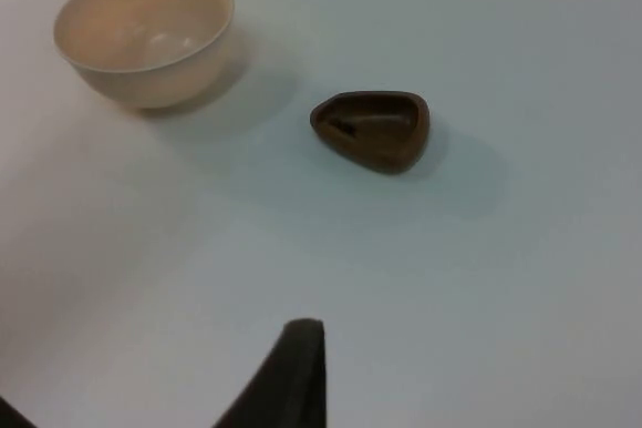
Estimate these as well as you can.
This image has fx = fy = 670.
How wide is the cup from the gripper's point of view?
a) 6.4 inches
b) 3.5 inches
b) 3.5 inches
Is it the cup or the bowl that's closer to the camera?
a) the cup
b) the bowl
a) the cup
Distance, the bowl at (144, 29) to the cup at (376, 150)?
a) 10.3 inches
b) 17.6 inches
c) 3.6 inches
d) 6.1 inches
a) 10.3 inches
